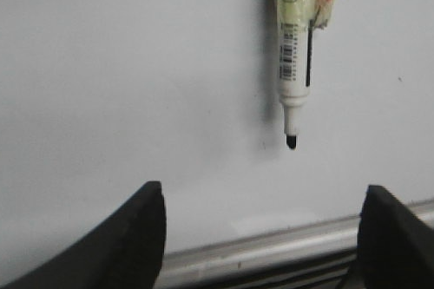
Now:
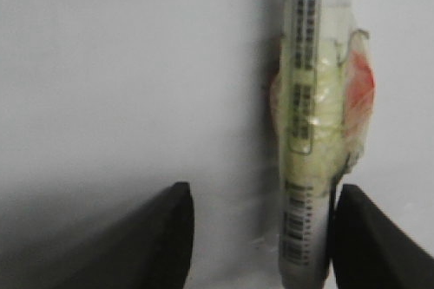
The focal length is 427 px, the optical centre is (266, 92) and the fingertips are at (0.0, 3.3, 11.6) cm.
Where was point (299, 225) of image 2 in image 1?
[290, 51]
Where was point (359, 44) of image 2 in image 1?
out of view
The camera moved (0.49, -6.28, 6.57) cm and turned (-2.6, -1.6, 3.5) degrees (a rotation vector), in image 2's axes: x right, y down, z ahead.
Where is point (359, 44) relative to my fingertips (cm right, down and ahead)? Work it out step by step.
In image 1: out of view, so can't triangulate
Estimated depth ≈ 10.9 cm
Right of the camera = (x − centre x) × depth ÷ focal length = (359 − 266) × 10.9 ÷ 427 = 2.4 cm
Down from the camera = (y − centre y) × depth ÷ focal length = (44 − 92) × 10.9 ÷ 427 = -1.2 cm
From the fingertips = (right, down, depth) − fingertips = (2.4, -1.2, 10.9) − (0.0, 3.3, 11.6) = (2.4, -4.5, -0.7) cm
Between the fingers? no
